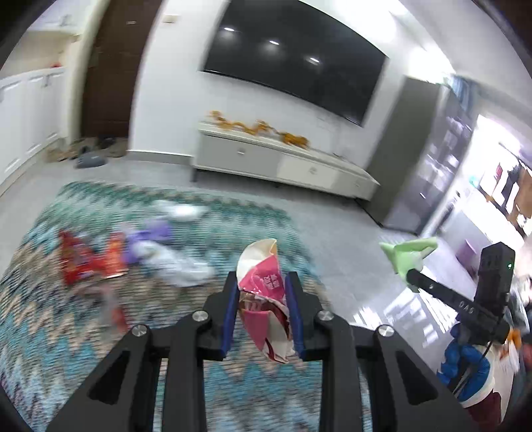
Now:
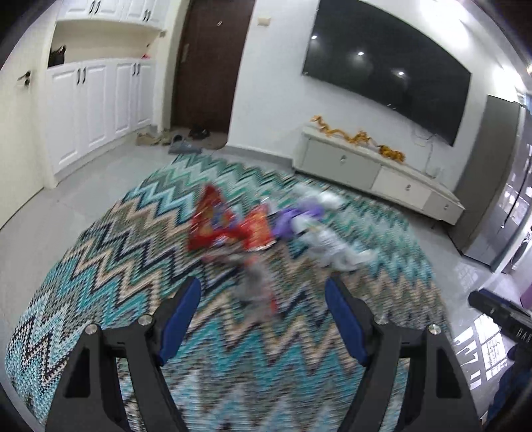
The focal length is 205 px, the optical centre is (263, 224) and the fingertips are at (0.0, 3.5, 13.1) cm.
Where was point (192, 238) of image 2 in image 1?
[64, 275]
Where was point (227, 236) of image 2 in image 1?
[89, 268]
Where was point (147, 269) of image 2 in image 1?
[44, 306]
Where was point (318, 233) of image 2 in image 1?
[159, 256]
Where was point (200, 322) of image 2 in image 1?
[80, 345]
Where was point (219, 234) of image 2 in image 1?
[80, 269]
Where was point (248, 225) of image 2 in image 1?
[105, 256]
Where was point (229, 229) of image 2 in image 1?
[87, 264]
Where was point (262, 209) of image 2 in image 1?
[117, 238]
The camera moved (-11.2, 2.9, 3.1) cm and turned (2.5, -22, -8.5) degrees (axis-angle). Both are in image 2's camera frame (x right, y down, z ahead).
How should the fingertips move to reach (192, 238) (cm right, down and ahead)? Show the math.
In image 1: (64, 275)
Lens distortion: too large to triangulate
Depth by eye ≈ 22.7 cm
Right of the camera ≈ -8.2 cm
Down from the camera ≈ 1.6 cm
Offset = (right, down, depth) - fingertips = (-8.2, 1.6, 22.7) - (0.0, 3.5, 13.1) = (-8.2, -1.9, 9.6) cm
Between the fingers? no
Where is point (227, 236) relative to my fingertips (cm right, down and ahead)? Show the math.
In image 1: (89, 268)
Lens distortion: too large to triangulate
Depth by eye ≈ 25.1 cm
Right of the camera = (x - centre x) * depth / focal length = (227 - 263) * 25.1 / 205 = -4.4 cm
Down from the camera = (y - centre y) * depth / focal length = (236 - 224) * 25.1 / 205 = 1.5 cm
Offset = (right, down, depth) - fingertips = (-4.4, 1.5, 25.1) - (0.0, 3.5, 13.1) = (-4.4, -2.0, 12.0) cm
Between the fingers? no
